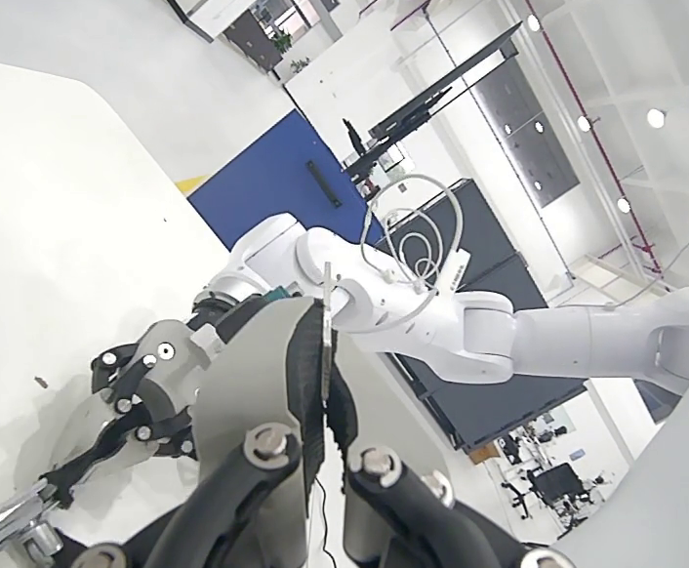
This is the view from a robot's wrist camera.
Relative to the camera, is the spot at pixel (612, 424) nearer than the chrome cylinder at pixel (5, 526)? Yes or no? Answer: no
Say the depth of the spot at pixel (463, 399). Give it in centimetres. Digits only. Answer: 475.2
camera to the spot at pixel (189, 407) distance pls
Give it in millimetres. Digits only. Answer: 298
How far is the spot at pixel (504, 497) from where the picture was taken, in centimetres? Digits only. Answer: 552.5
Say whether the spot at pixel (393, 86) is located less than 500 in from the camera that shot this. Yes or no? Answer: yes
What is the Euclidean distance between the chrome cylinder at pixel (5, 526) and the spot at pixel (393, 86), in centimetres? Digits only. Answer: 690.8
